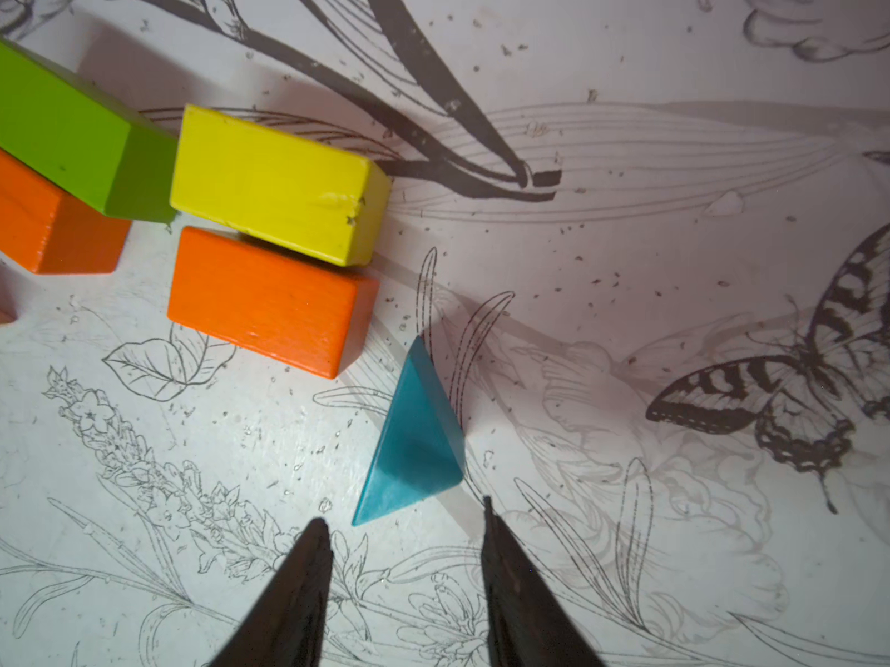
Suppose someone mistakenly exchanged the positions of the yellow block located at (300, 193) and the green block located at (66, 128). Would the green block located at (66, 128) end up on the right or left of the yellow block located at (300, 193) from this camera's view? right
Is the green block located at (66, 128) farther from the right or left edge of the photo? right
To push the yellow block located at (300, 193) off the farther of the photo's left and right edges, which side of it do I poke, left or right? left
After turning the picture upside down, would the green block located at (66, 128) end up nearer the bottom edge than the teal triangle located at (419, 459)? yes
